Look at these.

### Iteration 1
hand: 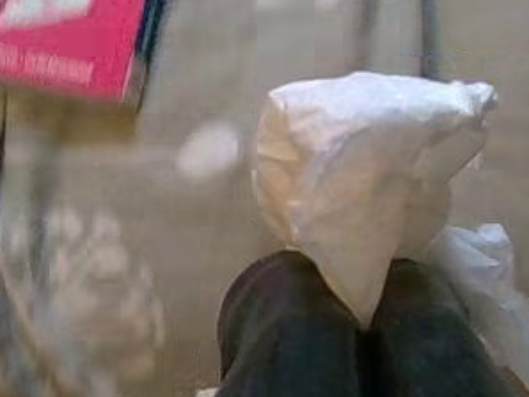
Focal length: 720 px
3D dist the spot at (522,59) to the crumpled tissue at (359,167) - 21.1 centimeters

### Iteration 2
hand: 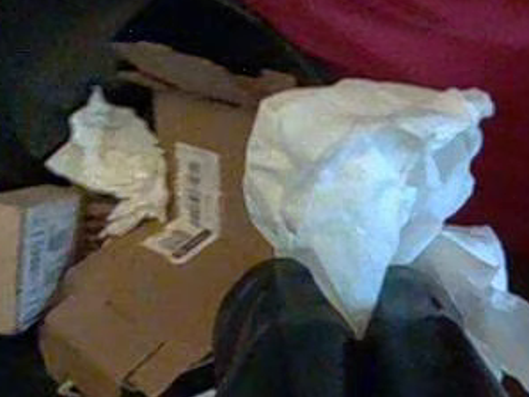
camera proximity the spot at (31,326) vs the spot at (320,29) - the spot at (320,29)
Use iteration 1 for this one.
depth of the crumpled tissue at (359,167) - 7.9 centimeters

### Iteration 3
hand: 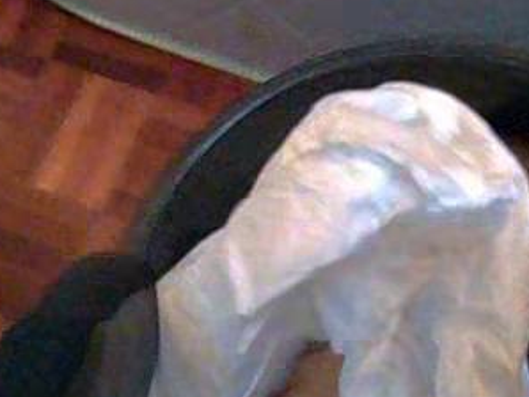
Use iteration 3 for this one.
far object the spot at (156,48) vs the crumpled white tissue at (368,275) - the spot at (156,48)
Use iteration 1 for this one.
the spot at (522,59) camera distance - 26.6 centimeters
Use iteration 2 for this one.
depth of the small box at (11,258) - 47.2 centimeters
